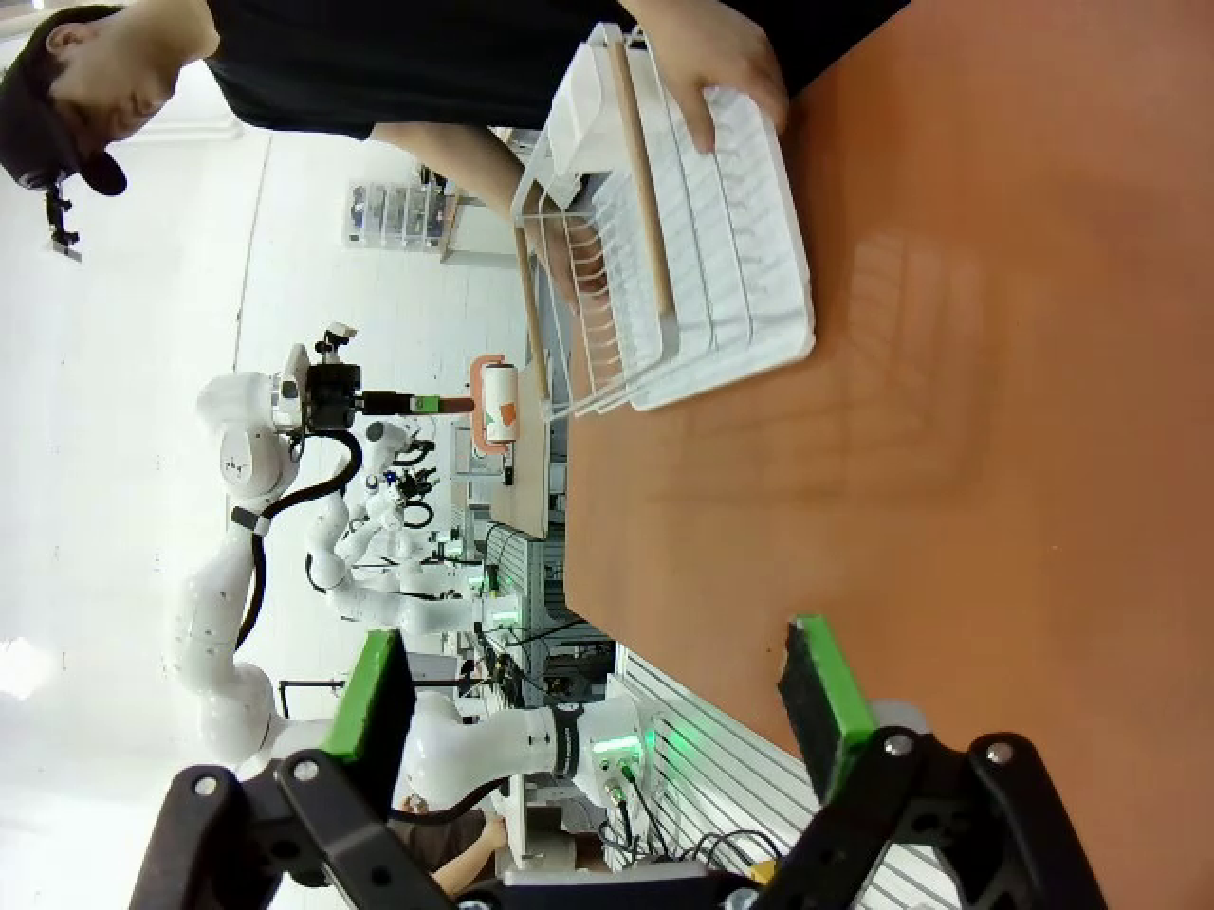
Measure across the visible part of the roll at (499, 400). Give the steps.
Physical size ≈ 10.6 cm
Endpoints: (499, 364), (501, 442)
Size in pixels = √((501 - 499)² + (442 - 364)²) = 78 px
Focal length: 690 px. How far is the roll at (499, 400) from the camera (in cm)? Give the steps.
Depth = focal length · physical size / size in pixels = 690 · 10.6 / 78 = 93.8 cm
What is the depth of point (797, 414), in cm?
60.1
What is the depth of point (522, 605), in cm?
209.7
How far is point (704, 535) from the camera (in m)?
0.787
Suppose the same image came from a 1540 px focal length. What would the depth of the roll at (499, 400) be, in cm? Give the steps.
Depth = focal length · physical size / size in pixels = 1540 · 10.6 / 78 = 209.3 cm
